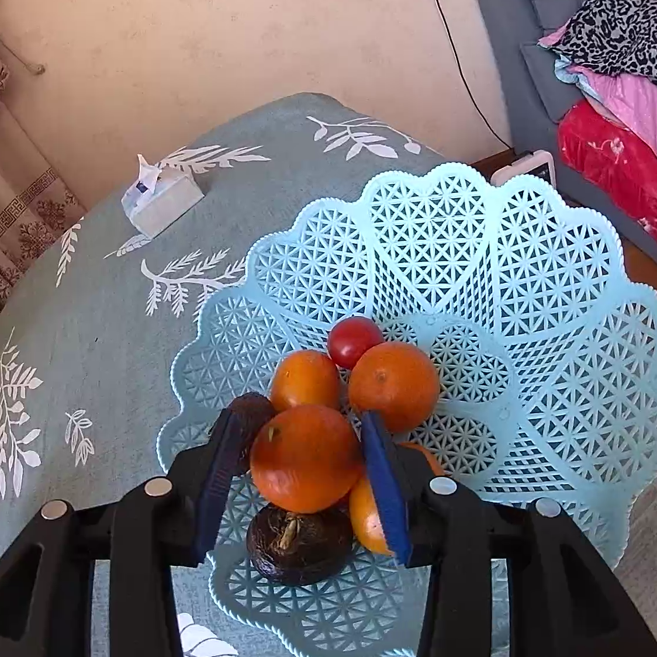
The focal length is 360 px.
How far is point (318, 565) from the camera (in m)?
0.11
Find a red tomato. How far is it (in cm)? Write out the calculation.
Location: (353, 339)
Edge pixels: (331, 357), (373, 320)
Size in the image = √((373 - 331)² + (357 - 320)²) = 56 px
Physical size ≈ 2.7 cm
Depth = focal length · physical size / size in the image = 360 · 2.7 / 56 = 17.4 cm
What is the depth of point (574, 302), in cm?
11.8
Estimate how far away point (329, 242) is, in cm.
20.5
